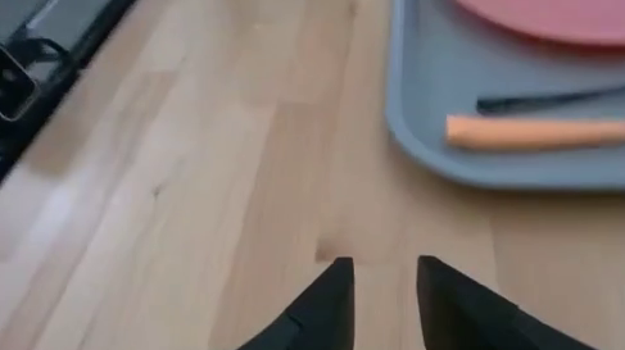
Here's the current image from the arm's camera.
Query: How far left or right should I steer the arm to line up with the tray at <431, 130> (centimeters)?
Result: 4.2cm to the right
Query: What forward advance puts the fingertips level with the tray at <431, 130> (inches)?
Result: 7.2in
